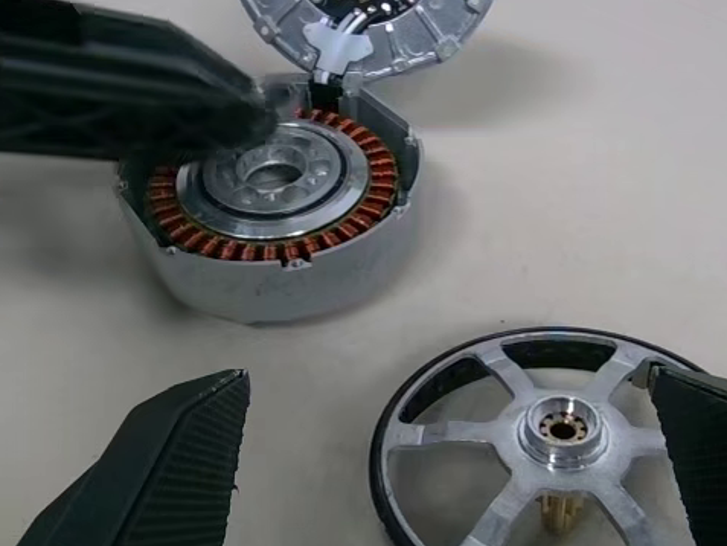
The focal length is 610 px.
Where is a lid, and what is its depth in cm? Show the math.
Position in the image: (354, 19)
Opposite edges: (253, 20), (480, 20)
Size in pixels = 480 − 253 = 227 px
Real size ≈ 7.7 cm
Distance from the camera = focal length × real size ÷ size in pixels = 610 × 7.7 ÷ 227 = 20.7 cm
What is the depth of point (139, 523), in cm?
6.1
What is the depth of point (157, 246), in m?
0.162
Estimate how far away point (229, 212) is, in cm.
17.9
